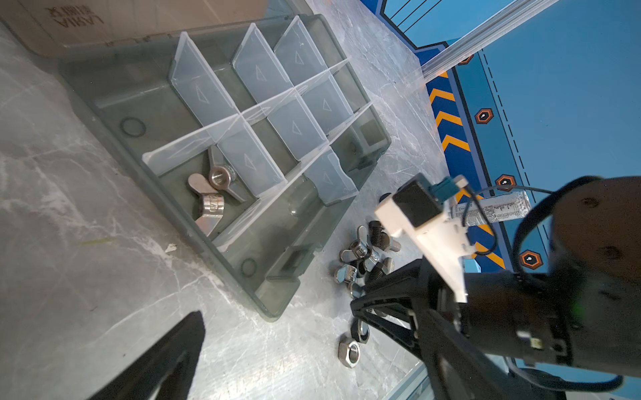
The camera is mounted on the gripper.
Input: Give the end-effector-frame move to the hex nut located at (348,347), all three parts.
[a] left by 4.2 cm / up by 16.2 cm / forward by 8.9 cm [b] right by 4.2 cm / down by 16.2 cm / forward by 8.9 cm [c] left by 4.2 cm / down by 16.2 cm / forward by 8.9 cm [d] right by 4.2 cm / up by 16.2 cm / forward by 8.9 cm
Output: b
